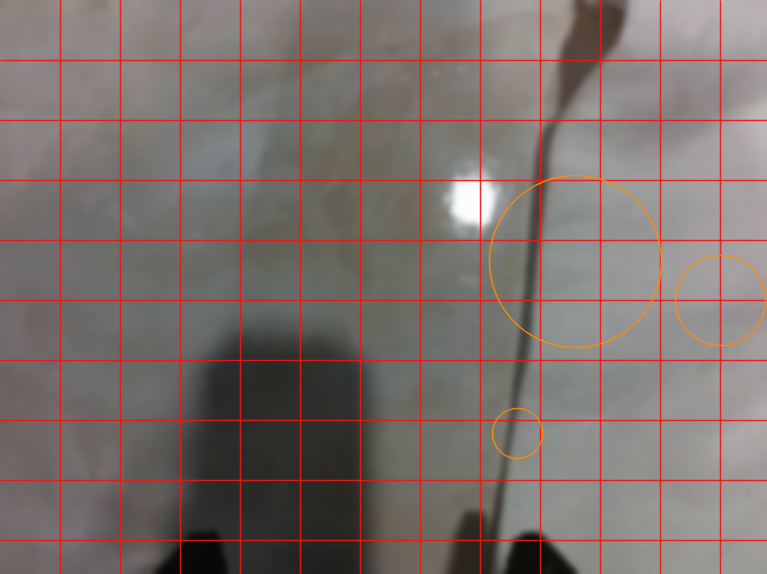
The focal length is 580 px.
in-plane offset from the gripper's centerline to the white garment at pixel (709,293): Right: 7.9 cm, up: 3.1 cm.
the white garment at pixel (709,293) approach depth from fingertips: 4.2 cm.
